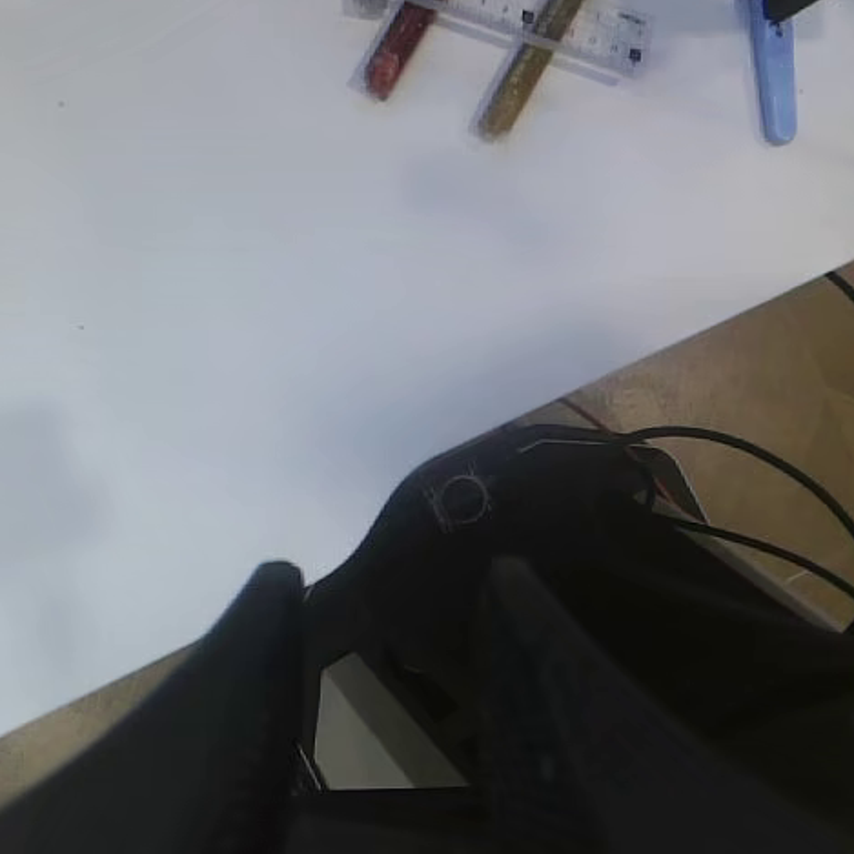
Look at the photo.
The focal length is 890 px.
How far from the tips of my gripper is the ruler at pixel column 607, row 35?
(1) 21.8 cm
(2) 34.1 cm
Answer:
2
